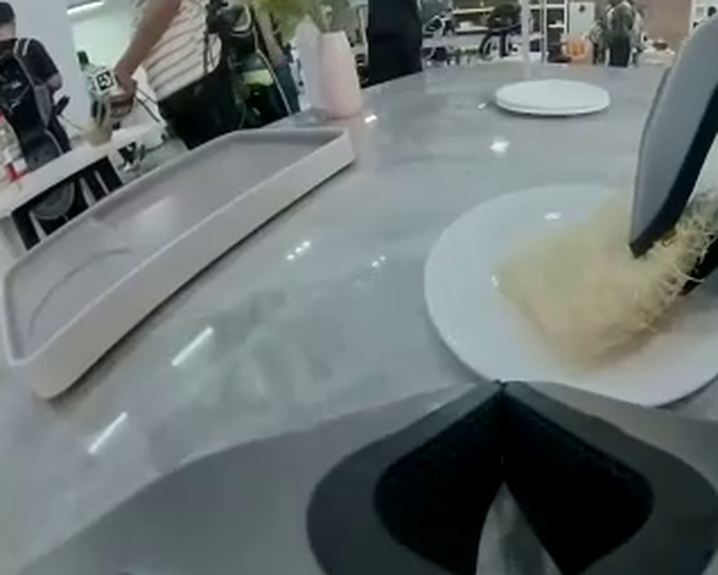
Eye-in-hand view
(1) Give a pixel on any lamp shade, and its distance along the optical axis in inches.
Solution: I can't spot any lamp shade.
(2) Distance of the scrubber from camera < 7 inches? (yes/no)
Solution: Yes
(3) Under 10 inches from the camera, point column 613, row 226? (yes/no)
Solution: Yes
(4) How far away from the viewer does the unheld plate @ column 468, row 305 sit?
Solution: Roughly 5.9 inches from the viewpoint.
